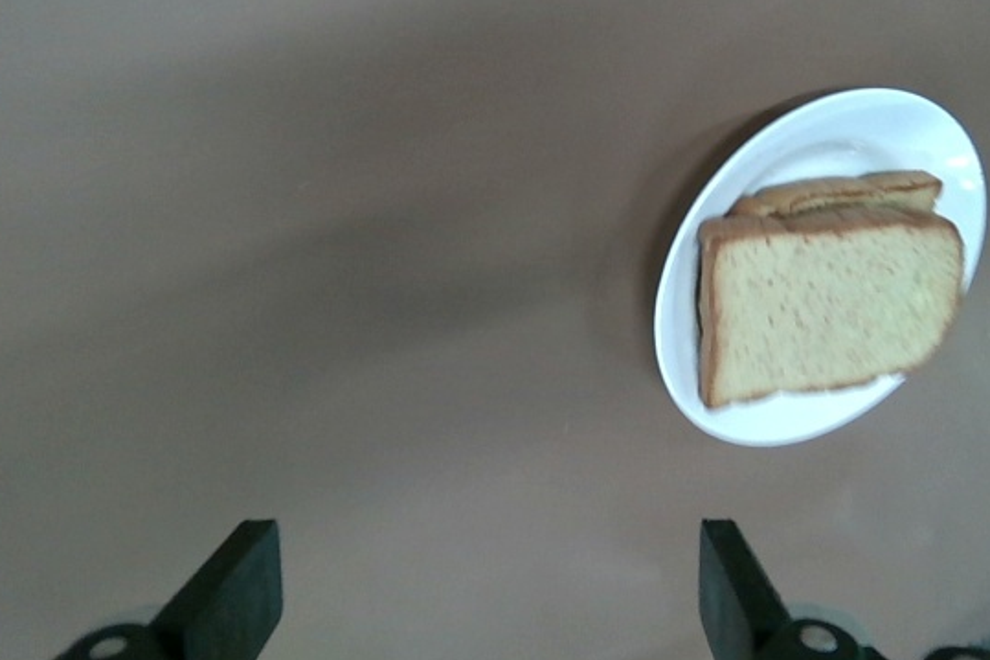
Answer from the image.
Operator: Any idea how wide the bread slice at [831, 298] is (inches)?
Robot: My estimate is 5.6 inches.
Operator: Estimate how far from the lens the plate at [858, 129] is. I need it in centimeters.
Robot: 38.5 centimeters, roughly.
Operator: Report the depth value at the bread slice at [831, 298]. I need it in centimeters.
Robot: 37.2 centimeters.
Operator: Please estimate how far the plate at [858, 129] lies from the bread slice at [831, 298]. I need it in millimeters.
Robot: Around 94 millimeters.
